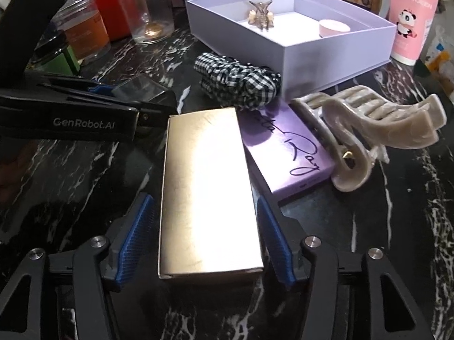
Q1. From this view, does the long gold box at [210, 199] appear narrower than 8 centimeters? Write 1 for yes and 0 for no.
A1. 1

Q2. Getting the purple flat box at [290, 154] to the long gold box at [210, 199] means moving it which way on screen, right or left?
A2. Left.

